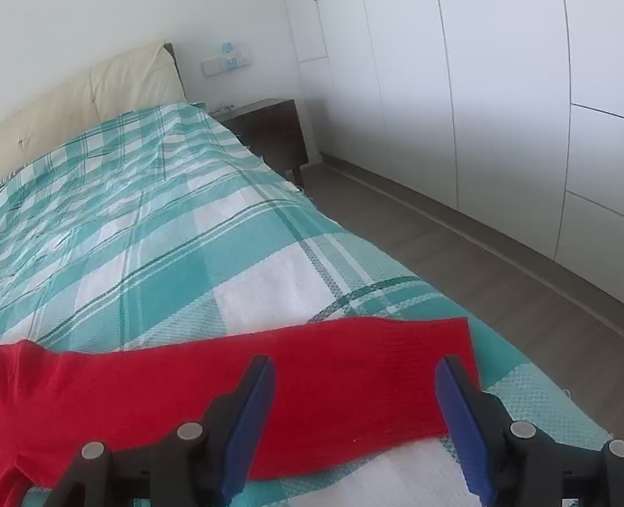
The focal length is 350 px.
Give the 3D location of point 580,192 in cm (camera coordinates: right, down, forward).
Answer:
(59.6, -14.8, 60.7)

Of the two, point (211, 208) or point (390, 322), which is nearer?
point (390, 322)

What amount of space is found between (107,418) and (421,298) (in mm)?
225

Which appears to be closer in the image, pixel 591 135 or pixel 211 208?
pixel 211 208

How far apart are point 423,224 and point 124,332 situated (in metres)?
1.11

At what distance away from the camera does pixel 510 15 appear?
56.5cm

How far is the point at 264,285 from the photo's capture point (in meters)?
0.26

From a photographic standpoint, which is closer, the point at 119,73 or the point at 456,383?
the point at 456,383

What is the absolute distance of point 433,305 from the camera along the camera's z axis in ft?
0.67

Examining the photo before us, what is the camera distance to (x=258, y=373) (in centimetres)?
10.4

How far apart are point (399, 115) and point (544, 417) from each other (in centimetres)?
119.4

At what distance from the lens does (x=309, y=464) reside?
0.469ft

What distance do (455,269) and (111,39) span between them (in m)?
1.86

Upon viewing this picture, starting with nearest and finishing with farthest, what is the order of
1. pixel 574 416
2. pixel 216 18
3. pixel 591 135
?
pixel 574 416, pixel 591 135, pixel 216 18

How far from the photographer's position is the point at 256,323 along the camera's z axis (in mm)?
231

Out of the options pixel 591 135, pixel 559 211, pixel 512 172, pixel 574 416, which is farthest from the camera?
pixel 512 172

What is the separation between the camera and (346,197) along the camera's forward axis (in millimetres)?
1536

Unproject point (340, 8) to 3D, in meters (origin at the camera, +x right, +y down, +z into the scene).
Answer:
(0.082, -0.994, 1.160)

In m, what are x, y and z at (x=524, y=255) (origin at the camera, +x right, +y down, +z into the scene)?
(0.600, -0.002, 0.861)

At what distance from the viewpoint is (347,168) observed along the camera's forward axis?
1726 millimetres

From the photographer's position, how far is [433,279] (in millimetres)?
961

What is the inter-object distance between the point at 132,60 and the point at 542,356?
6.178 ft

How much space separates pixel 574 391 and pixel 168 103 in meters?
1.74
